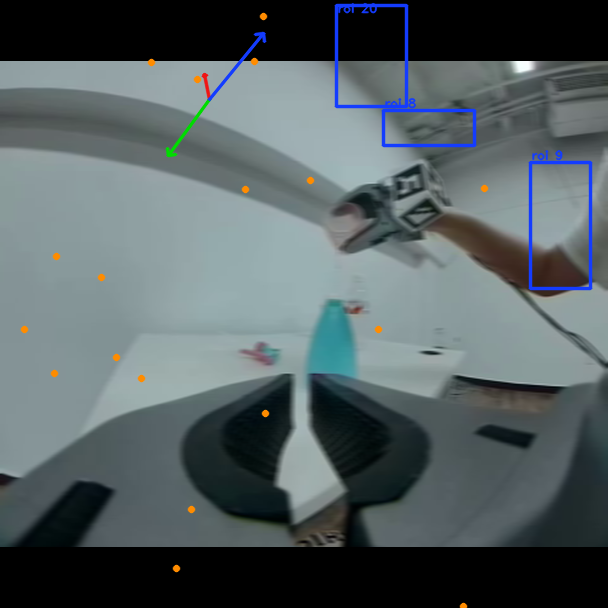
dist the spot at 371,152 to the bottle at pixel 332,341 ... 138 cm
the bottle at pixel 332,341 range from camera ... 25 cm
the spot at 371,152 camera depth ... 102 cm
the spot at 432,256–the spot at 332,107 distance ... 163 cm
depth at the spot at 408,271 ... 161 cm
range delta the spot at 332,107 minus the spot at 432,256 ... -91 cm
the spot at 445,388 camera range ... 30 cm
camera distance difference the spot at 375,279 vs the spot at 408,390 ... 99 cm
